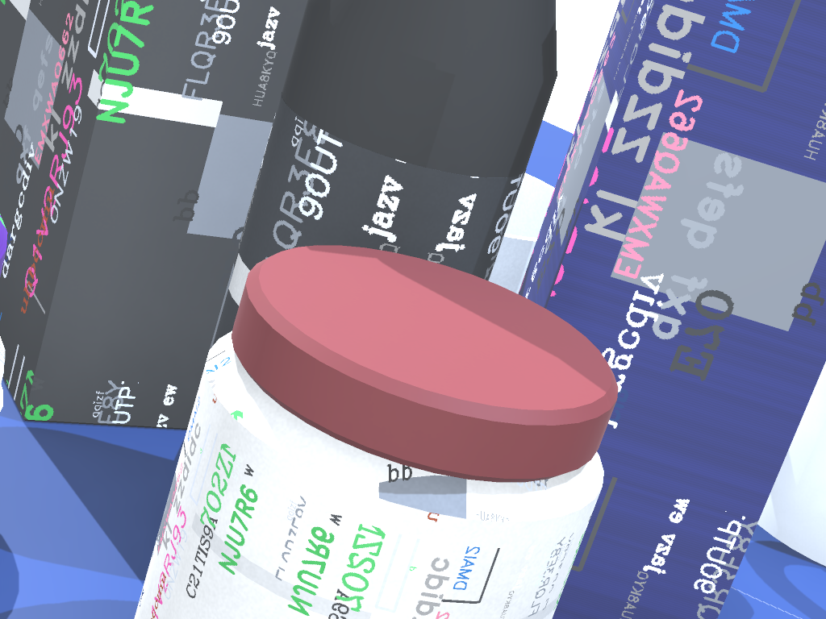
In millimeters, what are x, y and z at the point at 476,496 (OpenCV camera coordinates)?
(11, 33, 291)

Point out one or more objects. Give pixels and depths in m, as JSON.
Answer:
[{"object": "jar", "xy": [382, 450], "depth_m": 0.286}]

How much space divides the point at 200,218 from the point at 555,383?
162 mm

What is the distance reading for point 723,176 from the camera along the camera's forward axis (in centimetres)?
37.4

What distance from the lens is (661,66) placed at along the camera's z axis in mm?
366

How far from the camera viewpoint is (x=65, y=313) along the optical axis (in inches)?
17.09

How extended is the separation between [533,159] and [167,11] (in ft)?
1.650

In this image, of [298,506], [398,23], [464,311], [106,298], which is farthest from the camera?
[106,298]

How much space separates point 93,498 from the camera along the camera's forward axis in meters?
0.417

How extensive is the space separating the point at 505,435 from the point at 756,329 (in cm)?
11.8

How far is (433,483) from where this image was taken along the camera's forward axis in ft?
0.947

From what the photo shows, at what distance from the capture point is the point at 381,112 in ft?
1.161

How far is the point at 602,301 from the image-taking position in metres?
0.385

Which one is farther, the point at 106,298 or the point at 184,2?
the point at 106,298

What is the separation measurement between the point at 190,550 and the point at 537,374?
0.073 meters

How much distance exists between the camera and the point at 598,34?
3.524 metres

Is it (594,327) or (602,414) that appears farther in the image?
(594,327)

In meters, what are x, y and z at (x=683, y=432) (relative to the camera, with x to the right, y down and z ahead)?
(0.065, 0.030, 0.395)
